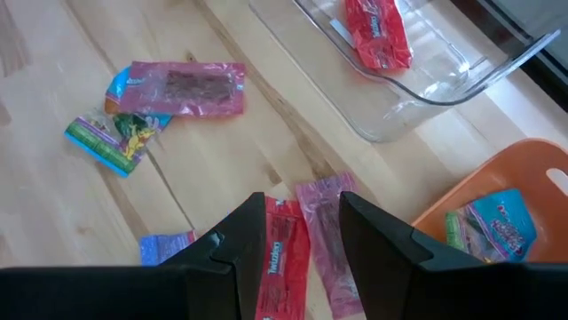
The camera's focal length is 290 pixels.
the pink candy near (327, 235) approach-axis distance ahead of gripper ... 110mm.
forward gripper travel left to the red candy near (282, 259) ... 96mm.
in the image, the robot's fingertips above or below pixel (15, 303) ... Above.
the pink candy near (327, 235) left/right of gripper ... Right.
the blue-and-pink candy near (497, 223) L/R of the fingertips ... Right.
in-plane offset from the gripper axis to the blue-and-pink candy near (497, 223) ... Right: 169mm / down: 79mm.
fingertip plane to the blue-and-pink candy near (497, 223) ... 111mm.
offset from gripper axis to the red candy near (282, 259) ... Left: 11mm / down: 103mm.
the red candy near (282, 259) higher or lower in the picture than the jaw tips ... Lower.
